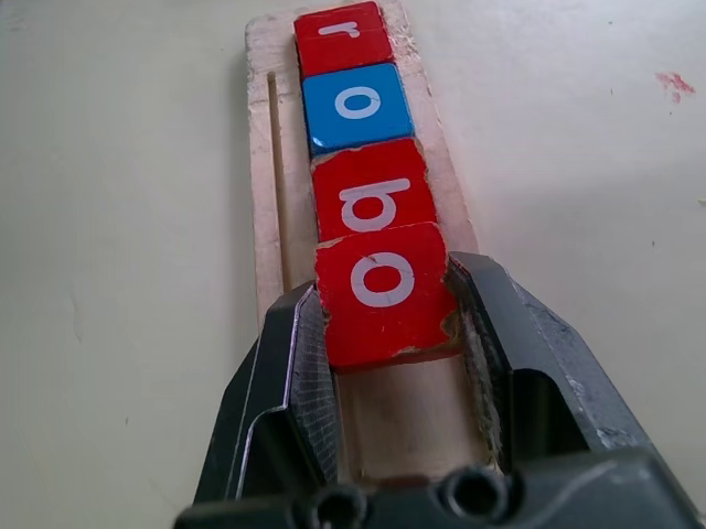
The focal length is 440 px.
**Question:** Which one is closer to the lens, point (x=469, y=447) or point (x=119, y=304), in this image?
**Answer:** Point (x=469, y=447).

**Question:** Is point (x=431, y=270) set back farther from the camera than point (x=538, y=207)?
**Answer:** Nope.

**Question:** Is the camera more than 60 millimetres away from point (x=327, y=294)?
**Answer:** Yep.

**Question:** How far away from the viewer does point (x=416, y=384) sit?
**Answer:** About 109 millimetres.

